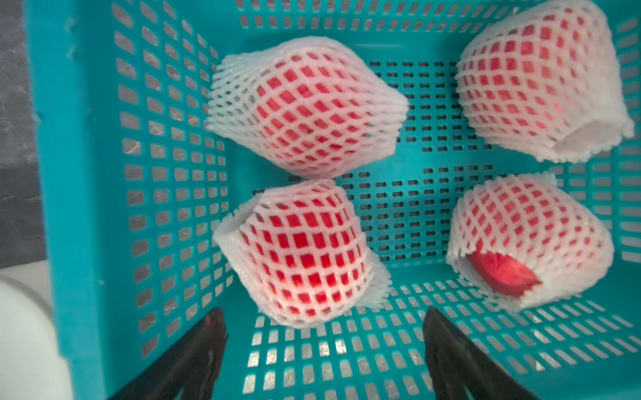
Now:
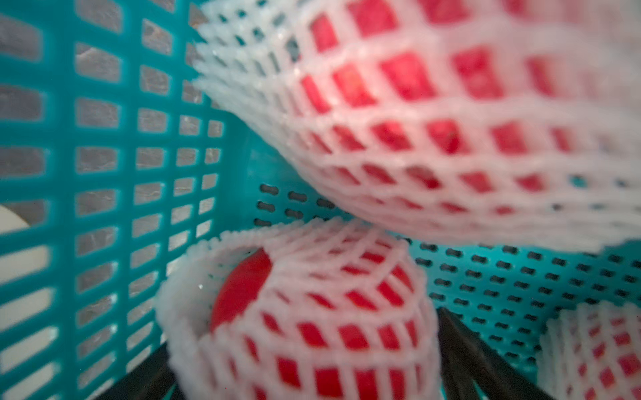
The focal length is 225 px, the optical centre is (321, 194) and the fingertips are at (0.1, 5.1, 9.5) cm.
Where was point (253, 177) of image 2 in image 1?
[245, 187]
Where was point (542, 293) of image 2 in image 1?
[443, 202]
